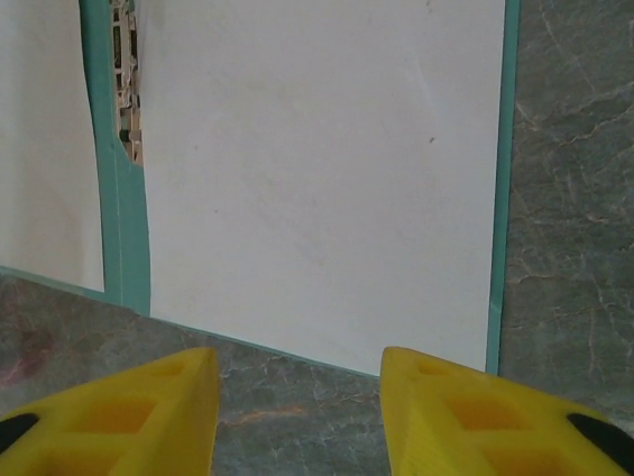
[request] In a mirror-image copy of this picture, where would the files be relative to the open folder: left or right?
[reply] left
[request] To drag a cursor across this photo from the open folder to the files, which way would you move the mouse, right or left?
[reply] right
